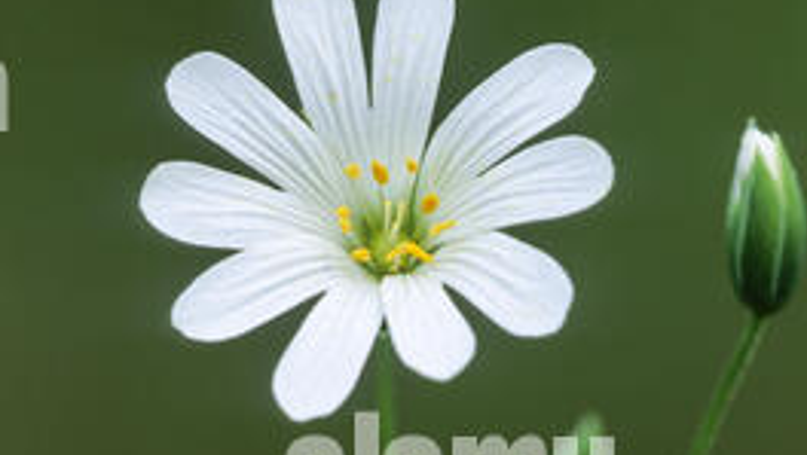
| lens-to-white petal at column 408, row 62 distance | 120 millimeters |
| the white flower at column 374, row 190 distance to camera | 123 millimeters |
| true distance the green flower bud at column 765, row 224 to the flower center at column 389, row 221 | 19 millimeters |
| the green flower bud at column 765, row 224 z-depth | 114 millimeters |
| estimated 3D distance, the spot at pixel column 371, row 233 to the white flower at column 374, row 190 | 2 millimeters |
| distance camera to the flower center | 123 millimeters |
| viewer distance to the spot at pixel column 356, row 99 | 121 millimeters |
